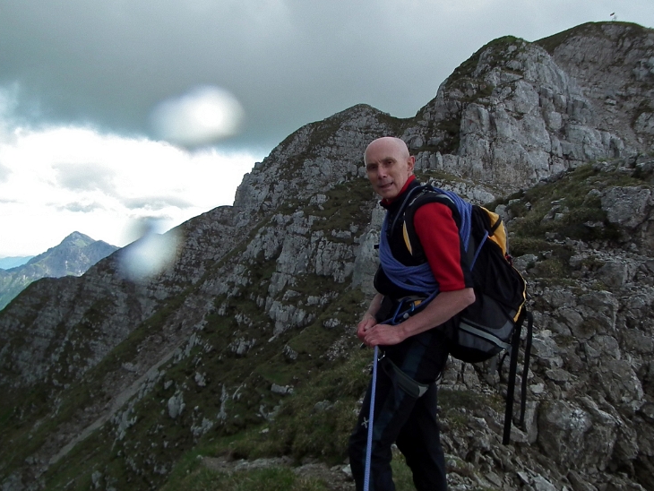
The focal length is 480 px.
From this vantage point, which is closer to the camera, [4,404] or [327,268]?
[327,268]

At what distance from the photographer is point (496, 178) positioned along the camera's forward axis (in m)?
57.8

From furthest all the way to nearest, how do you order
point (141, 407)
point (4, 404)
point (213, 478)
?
point (4, 404) > point (141, 407) > point (213, 478)

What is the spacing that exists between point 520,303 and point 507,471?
6.40 meters

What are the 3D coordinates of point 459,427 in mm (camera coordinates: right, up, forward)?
(3002, -4020, 10613)

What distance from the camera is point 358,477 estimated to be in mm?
5510

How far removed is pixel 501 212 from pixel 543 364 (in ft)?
44.0

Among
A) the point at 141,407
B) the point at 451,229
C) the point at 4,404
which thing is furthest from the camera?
the point at 4,404

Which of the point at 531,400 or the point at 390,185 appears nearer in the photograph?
the point at 390,185

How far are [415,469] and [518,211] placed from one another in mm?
20378

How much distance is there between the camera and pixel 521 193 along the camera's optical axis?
25529 millimetres

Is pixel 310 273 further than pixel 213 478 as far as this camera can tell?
Yes

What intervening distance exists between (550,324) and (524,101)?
57.9 m

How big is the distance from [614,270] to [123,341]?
73.6 m

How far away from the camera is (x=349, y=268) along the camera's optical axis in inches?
2220

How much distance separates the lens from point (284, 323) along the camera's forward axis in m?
52.2

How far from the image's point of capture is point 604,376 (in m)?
13.2

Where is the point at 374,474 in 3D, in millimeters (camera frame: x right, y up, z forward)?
(549, -2455, 5297)

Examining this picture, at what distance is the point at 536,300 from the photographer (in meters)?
15.0

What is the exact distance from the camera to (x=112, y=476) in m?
41.1

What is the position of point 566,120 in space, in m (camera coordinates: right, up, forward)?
(35.53, 18.43, 65.81)

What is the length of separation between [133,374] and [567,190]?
62.6 metres

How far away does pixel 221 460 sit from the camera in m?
13.5
